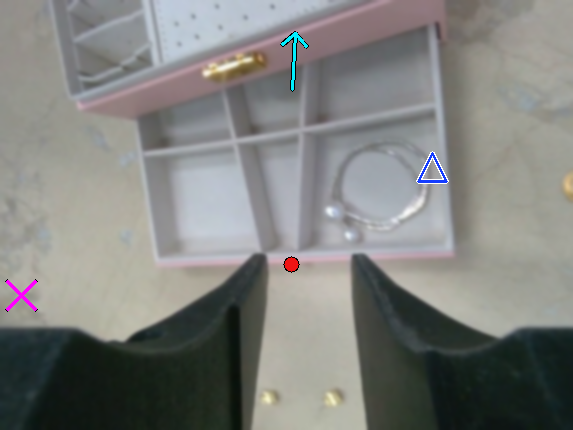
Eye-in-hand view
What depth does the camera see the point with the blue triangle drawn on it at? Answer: The z-distance from the camera to the point with the blue triangle drawn on it is 23.9 cm.
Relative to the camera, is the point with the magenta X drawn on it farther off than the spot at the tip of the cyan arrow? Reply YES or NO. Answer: YES
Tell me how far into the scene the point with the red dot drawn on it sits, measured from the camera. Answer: Judging by eye, the point with the red dot drawn on it is 27.1 cm from the camera.
